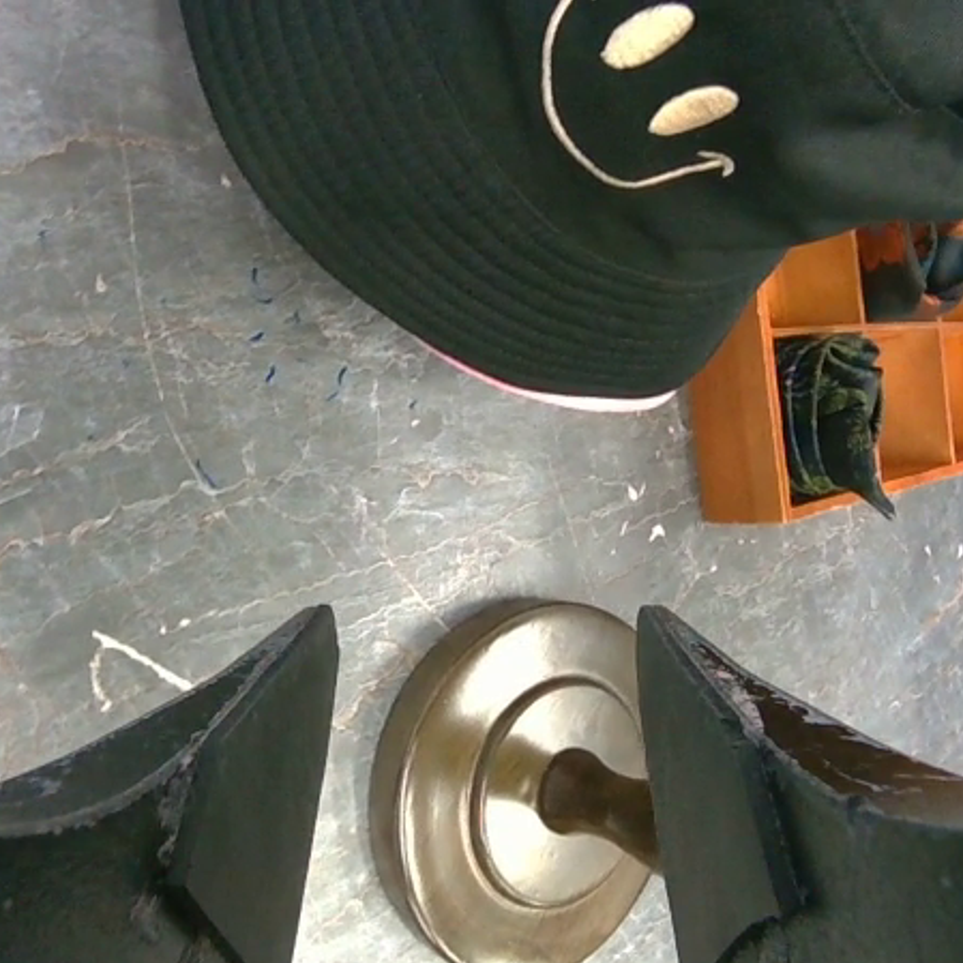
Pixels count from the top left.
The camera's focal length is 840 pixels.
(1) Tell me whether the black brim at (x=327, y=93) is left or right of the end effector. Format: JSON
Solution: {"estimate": "left"}
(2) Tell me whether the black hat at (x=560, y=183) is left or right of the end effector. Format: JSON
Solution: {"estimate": "right"}
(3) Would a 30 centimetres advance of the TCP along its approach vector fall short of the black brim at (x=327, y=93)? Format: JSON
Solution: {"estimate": false}
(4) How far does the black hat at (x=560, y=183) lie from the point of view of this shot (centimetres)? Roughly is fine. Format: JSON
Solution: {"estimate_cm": 20}
